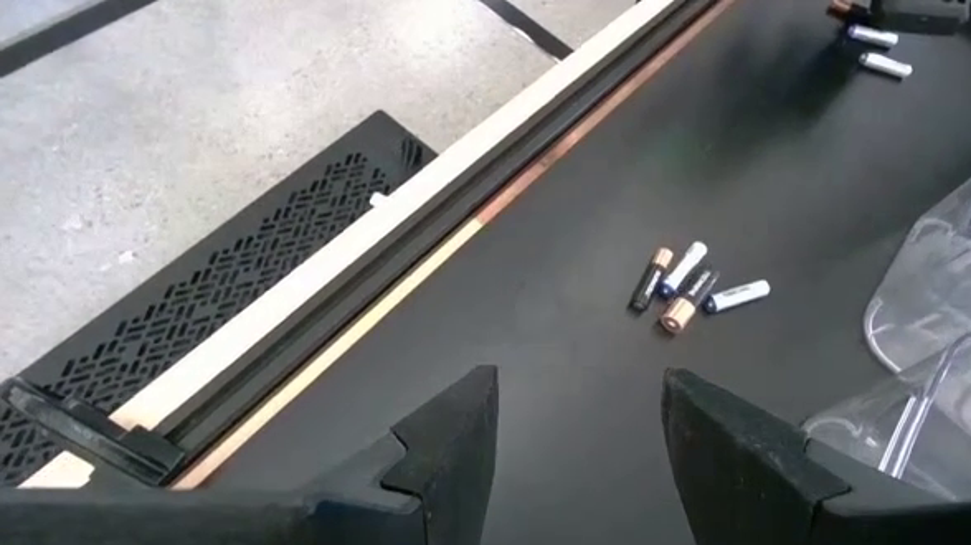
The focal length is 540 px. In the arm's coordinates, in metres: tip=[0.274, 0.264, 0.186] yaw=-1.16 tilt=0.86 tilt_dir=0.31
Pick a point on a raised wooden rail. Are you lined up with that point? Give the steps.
Raised wooden rail: at (471, 151)
Spot straight below the gripper: (512, 514)
Error right in the picture: about -0.033 m
Error up in the picture: about 0.203 m
Picture right, in the arm's axes = (cos(yaw), sin(yaw)) = (cos(-1.16), sin(-1.16)) = (0.399, -0.917)
Picture up, in the arm's axes = (-sin(yaw), cos(yaw)) = (0.917, 0.399)
Move = error right * picture right + error up * picture up = -0.033 * (0.399, -0.917) + 0.203 * (0.917, 0.399) = (0.173, 0.111) m
Target = tip + move = (0.274, 0.264) + (0.173, 0.111) = (0.447, 0.375) m
Length of the move = sqrt(0.173^2 + 0.111^2) = 0.206 m
Lined up (within 0.02 m)? 0.206 >= 0.02, so no
